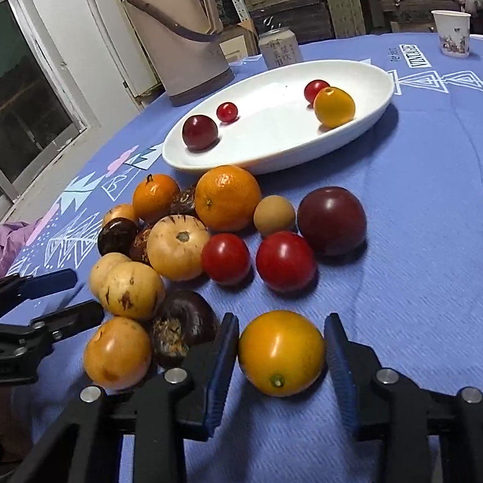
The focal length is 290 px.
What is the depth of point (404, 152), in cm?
20.8
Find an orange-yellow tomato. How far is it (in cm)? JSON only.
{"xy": [280, 347], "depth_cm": 10.1}
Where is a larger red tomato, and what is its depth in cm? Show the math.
Position in the image: (285, 260)
Edge pixels: (277, 232), (293, 291)
Span in pixels = sqrt((293 - 277)^2 + (291 - 232)^2) = 61 px
True span: about 3.1 cm
Distance from the camera = focal length * true span / span in pixels = 290 * 3.1 / 61 = 14.7 cm
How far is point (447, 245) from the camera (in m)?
0.144
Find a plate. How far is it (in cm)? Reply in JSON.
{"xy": [278, 131], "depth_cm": 27.8}
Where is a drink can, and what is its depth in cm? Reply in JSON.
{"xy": [280, 49], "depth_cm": 38.7}
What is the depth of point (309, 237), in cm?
15.2
